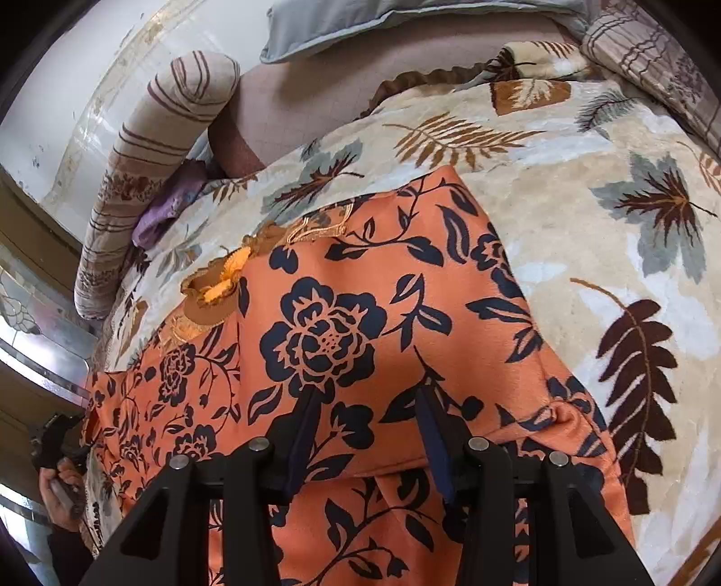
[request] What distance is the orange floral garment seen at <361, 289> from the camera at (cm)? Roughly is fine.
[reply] 17
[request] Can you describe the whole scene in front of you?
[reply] I'm looking down at a bed covered with a cream sheet printed with brown and grey leaves. An orange garment with dark floral patterns is spread out on it, with pillows and a striped bolster along the far side. A person's hand holding a dark device is at the left edge, and my black gripper fingers are at the bottom.
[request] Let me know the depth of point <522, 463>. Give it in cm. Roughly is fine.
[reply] 7
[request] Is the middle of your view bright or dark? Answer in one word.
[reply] Bright
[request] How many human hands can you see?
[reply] I can see one human hand, at the left edge of the view.
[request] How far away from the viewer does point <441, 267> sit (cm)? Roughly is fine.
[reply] 16
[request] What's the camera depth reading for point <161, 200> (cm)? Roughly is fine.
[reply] 39
